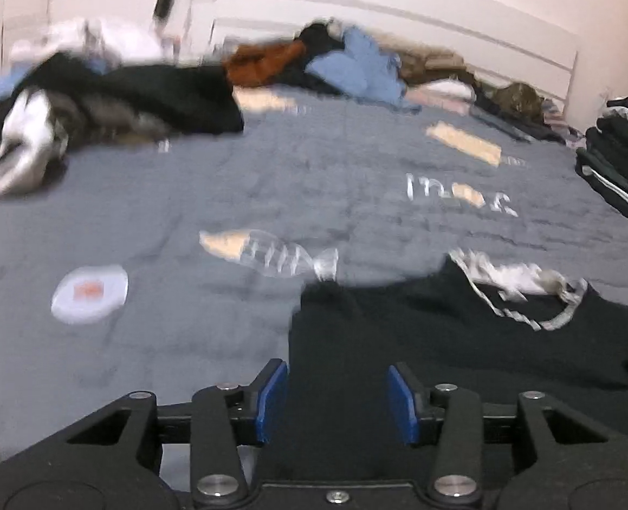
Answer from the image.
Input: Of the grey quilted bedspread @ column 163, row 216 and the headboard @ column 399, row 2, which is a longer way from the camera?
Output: headboard
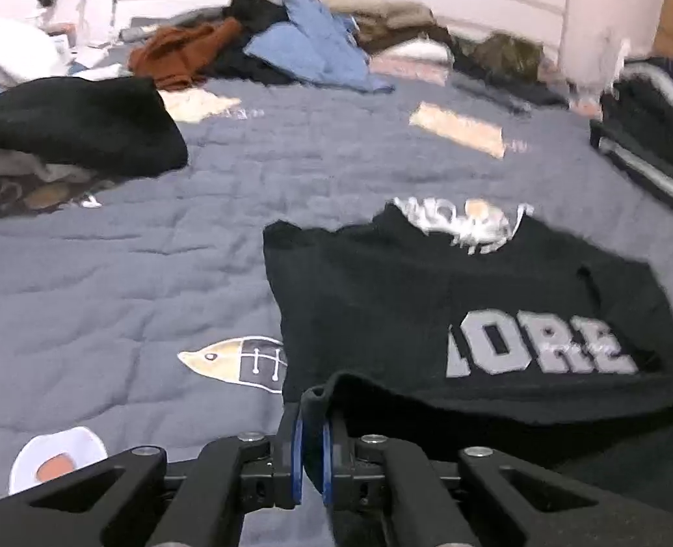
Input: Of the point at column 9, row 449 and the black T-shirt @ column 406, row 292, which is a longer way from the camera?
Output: black T-shirt @ column 406, row 292
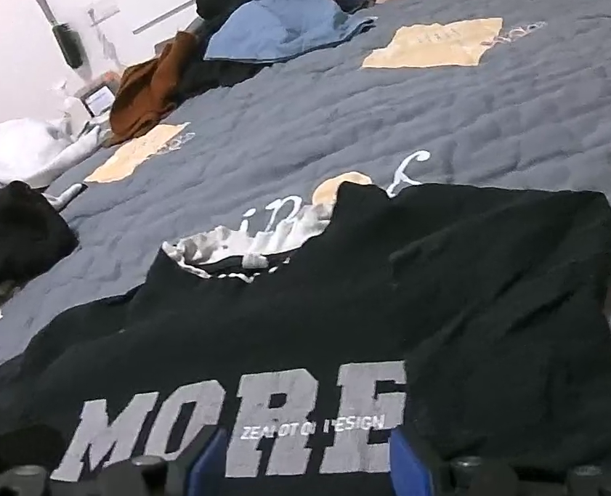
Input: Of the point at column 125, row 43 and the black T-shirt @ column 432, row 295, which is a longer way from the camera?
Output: point at column 125, row 43
